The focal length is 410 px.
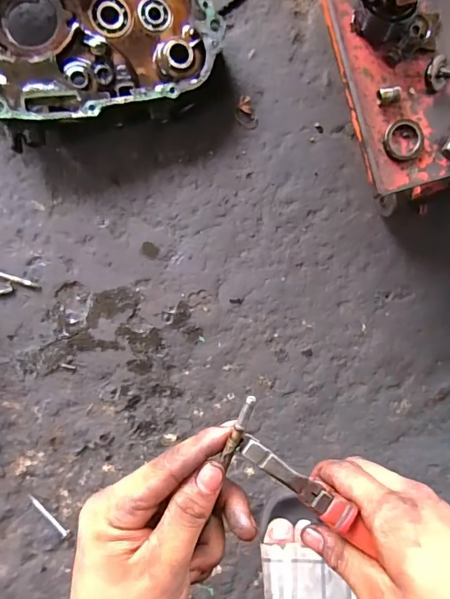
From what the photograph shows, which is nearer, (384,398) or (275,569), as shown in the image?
(275,569)

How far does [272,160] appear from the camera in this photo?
0.458m

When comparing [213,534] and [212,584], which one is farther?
[212,584]

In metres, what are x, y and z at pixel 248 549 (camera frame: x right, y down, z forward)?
(0.028, 0.288, 0.454)

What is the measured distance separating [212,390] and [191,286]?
0.388 feet

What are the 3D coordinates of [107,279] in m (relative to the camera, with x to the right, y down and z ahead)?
(-0.124, -0.020, 0.456)

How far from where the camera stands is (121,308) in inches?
17.88

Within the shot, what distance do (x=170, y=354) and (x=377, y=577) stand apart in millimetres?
299

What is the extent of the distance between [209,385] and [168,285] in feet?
0.390

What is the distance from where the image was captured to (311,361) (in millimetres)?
456

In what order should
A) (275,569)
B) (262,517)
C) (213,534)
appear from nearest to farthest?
(213,534), (275,569), (262,517)

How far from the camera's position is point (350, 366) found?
0.456 m

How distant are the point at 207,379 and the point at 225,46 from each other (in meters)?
0.355

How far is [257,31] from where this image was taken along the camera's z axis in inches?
18.04

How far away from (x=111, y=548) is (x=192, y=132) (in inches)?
15.56

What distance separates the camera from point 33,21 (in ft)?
1.488

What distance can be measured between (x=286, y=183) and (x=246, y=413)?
309mm

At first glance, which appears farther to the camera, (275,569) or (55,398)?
(55,398)

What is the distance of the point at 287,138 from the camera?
1.501 ft

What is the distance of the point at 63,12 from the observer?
0.424 metres

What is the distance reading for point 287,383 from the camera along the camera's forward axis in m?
0.455

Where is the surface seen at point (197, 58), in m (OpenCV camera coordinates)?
(-0.025, -0.228, 0.417)

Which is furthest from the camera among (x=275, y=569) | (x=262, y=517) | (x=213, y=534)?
(x=262, y=517)
